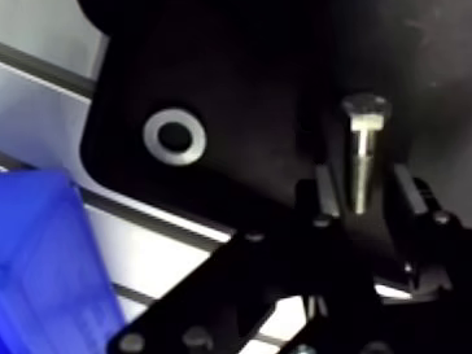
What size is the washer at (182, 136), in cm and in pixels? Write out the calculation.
Actual size ≈ 2.4 cm
Opposite edges: (143, 136), (205, 136)
Size in pixels = 205 − 143 = 62 px
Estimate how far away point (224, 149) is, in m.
0.185
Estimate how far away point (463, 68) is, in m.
0.167
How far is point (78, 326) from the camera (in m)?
0.182
